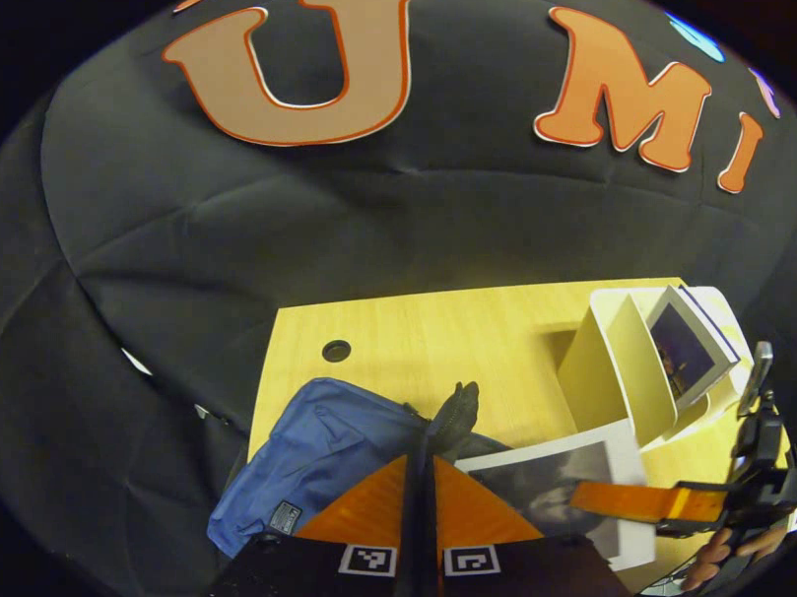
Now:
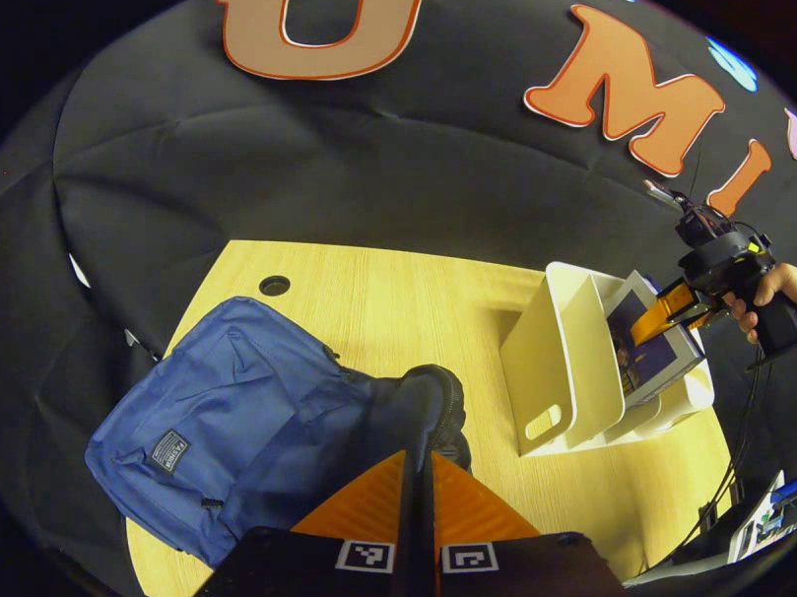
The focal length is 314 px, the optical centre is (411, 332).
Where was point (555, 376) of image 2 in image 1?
[609, 390]
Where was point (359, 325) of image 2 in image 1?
[424, 375]
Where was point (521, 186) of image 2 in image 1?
[547, 213]
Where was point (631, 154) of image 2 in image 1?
[643, 159]
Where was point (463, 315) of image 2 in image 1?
[517, 345]
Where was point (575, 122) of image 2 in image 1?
[587, 142]
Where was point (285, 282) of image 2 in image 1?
[345, 345]
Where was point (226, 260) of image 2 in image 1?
[281, 330]
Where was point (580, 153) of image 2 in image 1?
[597, 169]
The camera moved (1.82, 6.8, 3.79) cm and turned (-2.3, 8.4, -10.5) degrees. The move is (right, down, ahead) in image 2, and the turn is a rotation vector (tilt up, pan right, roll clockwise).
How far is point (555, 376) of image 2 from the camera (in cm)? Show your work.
Match in image 1: (609, 390)
Lens distortion: too large to triangulate
Estimated depth ≈ 34.9 cm
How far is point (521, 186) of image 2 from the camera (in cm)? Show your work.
Match in image 1: (547, 213)
Lens distortion: too large to triangulate
Estimated depth ≈ 46.0 cm
